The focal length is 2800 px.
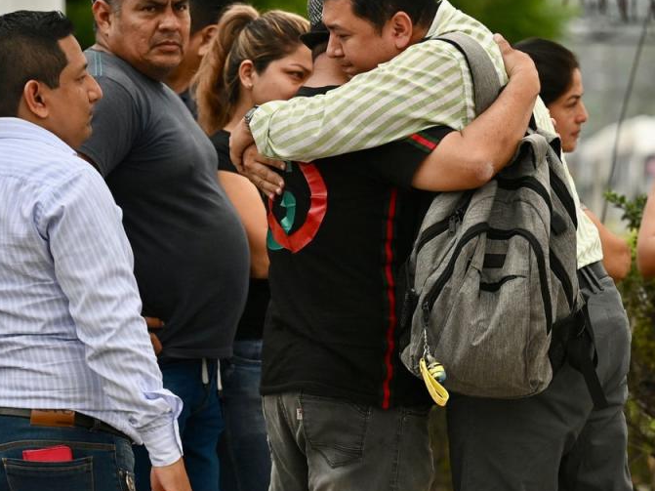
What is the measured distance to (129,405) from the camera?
21.2 feet

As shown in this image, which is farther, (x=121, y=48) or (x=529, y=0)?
(x=529, y=0)

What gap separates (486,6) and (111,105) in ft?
100

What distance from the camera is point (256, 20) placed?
9997 mm

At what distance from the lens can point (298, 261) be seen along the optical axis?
277 inches

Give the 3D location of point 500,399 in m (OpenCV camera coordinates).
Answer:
(0.44, 0.39, 7.06)

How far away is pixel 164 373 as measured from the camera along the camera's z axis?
28.8 feet

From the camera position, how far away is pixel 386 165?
6764 mm

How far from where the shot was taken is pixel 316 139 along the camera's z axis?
6.70 meters

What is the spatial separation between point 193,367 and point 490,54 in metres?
2.27

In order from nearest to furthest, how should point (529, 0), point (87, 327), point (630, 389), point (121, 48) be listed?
point (87, 327), point (121, 48), point (630, 389), point (529, 0)

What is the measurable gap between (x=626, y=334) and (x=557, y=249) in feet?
3.19

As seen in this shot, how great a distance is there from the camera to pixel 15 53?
673cm

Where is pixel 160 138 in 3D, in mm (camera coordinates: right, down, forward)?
(-510, -328, 8558)

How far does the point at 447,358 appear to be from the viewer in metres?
6.53

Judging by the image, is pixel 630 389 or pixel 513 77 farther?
pixel 630 389

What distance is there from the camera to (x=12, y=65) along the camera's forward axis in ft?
22.1

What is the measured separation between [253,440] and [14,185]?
330cm

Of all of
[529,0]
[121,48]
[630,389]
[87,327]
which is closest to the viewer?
[87,327]

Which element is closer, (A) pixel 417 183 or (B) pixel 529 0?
(A) pixel 417 183

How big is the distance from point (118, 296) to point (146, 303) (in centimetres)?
223

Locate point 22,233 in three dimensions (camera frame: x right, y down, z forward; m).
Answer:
(-0.69, -0.03, 6.39)

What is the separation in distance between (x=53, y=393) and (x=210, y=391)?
263 cm
